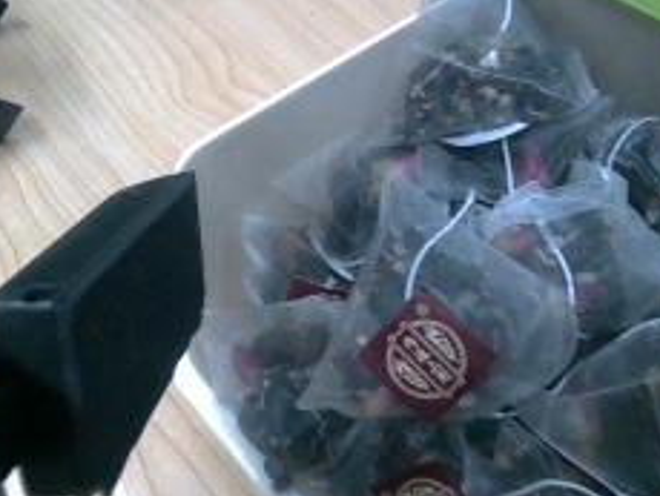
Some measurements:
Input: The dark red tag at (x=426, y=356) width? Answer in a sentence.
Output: The real width of the dark red tag at (x=426, y=356) is roughly 2.0 cm.
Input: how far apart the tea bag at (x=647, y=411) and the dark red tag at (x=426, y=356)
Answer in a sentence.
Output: A straight line from the tea bag at (x=647, y=411) to the dark red tag at (x=426, y=356) would be 4.7 cm long.
